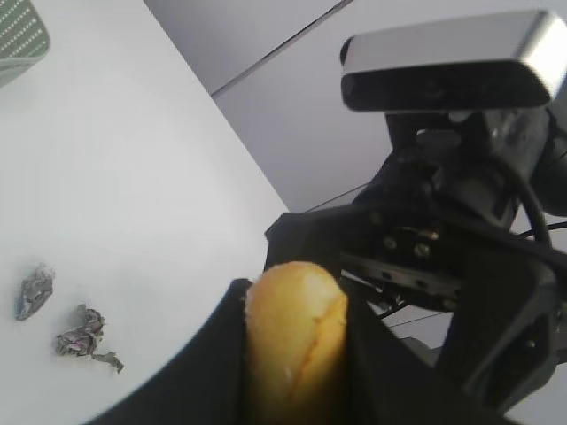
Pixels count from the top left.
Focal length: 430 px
1. Depth check: is the spot at pixel column 537, row 217 in front of the spot at pixel column 37, row 172 from the camera's point of view?
yes
